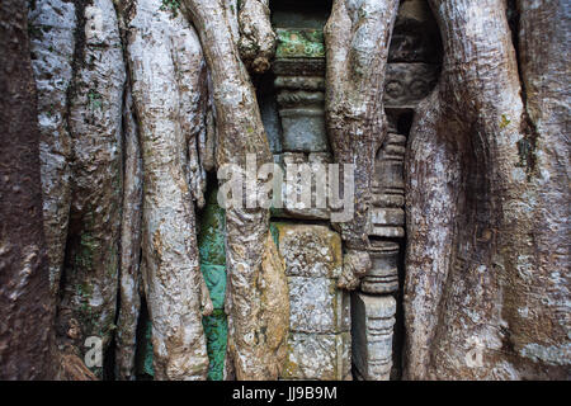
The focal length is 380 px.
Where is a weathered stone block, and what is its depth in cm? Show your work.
Position in the image: (315, 303)
Edge pixels: (307, 225), (322, 378)
Span in pixels = √((322 - 307)² + (378 - 225)²) = 154 px
Actual span ≈ 67.0 cm
Distance = focal length × actual span / span in pixels = 380 × 67.0 / 154 = 165.3 cm
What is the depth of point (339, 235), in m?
1.66
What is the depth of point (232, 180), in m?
1.55
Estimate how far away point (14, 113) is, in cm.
109.7
